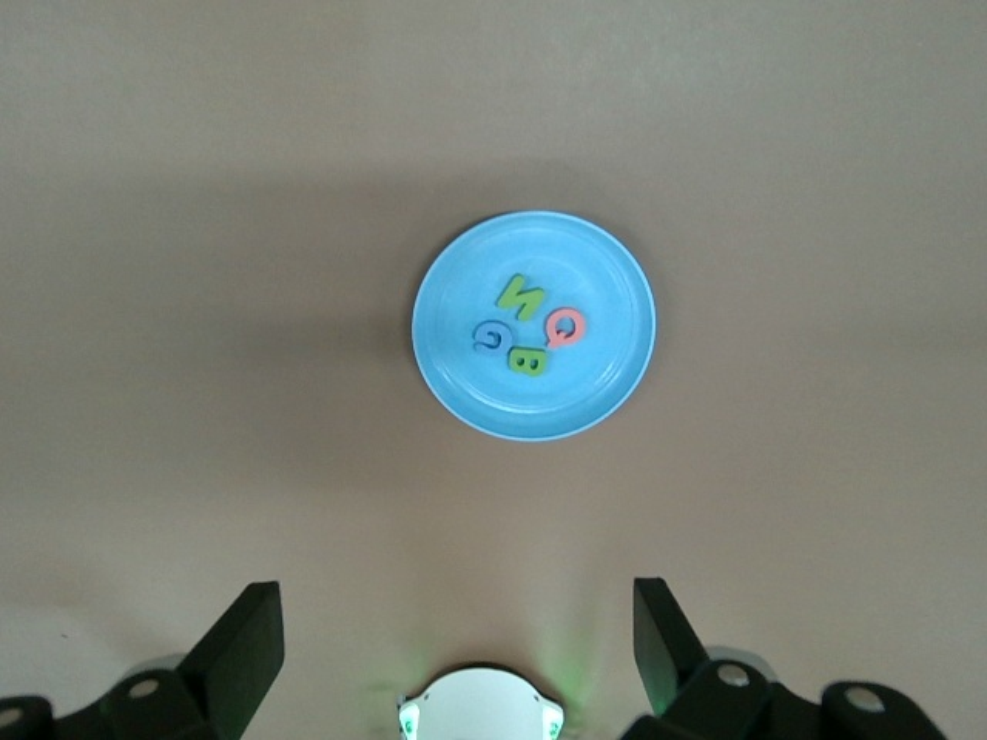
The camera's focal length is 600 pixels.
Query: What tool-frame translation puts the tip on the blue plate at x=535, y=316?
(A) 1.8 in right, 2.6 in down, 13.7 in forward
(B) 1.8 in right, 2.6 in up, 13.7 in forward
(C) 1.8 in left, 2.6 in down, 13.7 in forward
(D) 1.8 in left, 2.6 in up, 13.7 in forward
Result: B
